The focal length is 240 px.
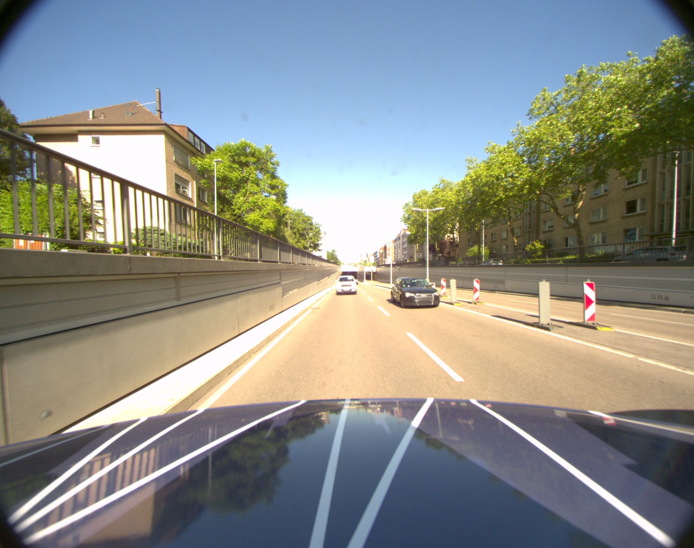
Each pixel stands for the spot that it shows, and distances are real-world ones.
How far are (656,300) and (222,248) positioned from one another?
17.9m

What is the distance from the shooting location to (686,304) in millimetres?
10159

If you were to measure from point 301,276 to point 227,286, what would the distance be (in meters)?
8.68

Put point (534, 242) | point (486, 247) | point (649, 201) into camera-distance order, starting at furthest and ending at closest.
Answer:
point (486, 247) > point (534, 242) > point (649, 201)

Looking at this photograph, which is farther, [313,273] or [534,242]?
[534,242]

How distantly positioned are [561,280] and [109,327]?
21437mm

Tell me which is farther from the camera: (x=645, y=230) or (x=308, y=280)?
(x=645, y=230)

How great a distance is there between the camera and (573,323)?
783 centimetres

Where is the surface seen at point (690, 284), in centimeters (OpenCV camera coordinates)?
(1412, 30, 1005)

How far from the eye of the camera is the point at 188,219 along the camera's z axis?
4.57 m

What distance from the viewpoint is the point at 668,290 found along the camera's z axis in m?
10.7

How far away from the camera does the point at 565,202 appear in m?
31.3

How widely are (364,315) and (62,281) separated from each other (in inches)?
355

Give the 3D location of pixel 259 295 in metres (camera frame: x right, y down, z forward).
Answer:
(-2.66, 0.56, 7.30)

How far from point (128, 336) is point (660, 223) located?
36.4 m

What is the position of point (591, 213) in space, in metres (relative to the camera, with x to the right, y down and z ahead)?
(27.91, -7.29, 28.03)

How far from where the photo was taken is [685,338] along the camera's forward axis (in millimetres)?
6098

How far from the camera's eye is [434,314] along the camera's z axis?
10.1m

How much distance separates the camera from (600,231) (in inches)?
1058

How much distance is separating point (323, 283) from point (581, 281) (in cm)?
2075

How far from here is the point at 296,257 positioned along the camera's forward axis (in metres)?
14.1

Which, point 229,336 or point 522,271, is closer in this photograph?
point 229,336

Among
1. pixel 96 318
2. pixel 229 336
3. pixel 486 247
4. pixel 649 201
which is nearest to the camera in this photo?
pixel 96 318
